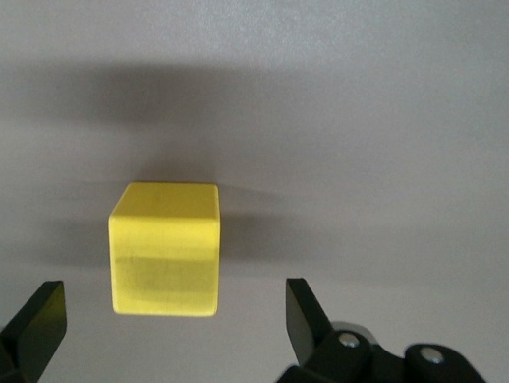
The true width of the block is 5.0 centimetres.
